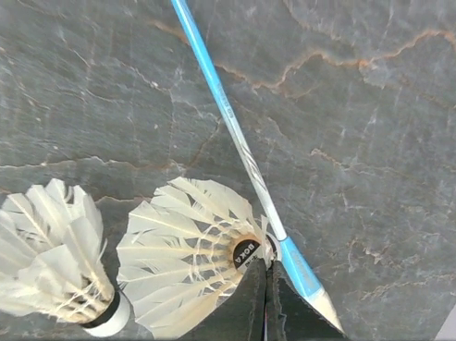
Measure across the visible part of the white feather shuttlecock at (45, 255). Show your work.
Actual span ≈ 6.2 cm
Edge pixels: (31, 313), (63, 183)
Span in the image = sqrt((63 - 31)^2 + (313 - 183)^2) = 134 px
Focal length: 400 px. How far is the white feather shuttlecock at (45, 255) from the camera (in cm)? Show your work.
Distance from the camera = focal length * actual span / span in the image = 400 * 6.2 / 134 = 18.5 cm
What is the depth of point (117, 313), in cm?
21.3
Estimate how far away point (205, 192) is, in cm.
15.3
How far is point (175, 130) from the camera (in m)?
0.224
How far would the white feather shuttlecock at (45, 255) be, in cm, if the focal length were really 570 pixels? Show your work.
Distance from the camera = focal length * actual span / span in the image = 570 * 6.2 / 134 = 26.4 cm
